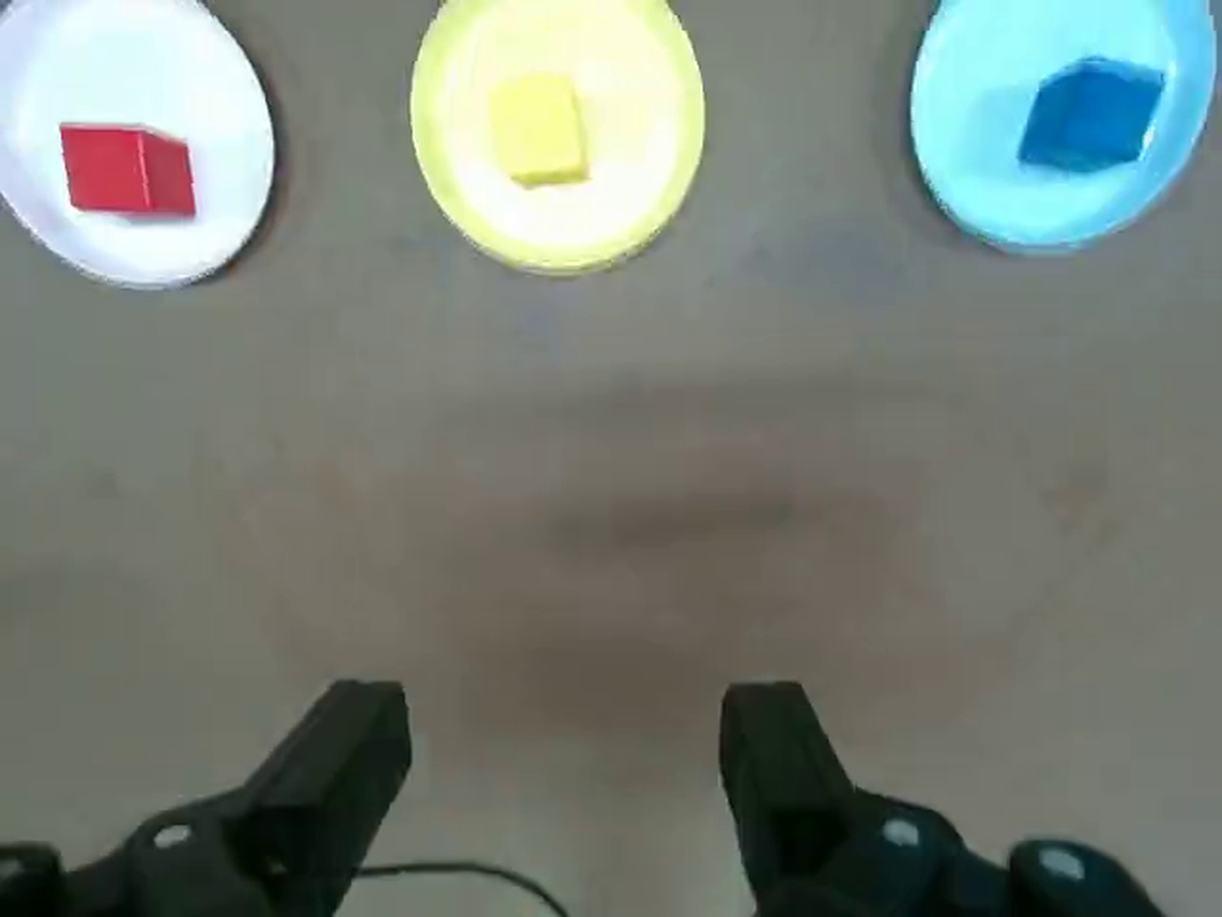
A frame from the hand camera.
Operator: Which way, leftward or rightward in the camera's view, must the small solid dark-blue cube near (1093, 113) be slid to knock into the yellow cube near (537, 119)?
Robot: leftward
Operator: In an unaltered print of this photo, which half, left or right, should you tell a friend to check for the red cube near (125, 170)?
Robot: left
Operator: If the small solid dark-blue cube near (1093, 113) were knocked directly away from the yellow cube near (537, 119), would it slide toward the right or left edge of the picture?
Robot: right
